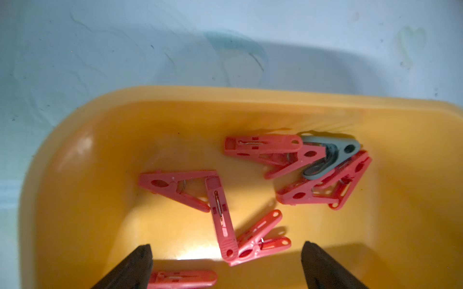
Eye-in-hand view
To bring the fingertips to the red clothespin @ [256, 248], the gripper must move 2.5cm right, 3.9cm down and 2.5cm forward.
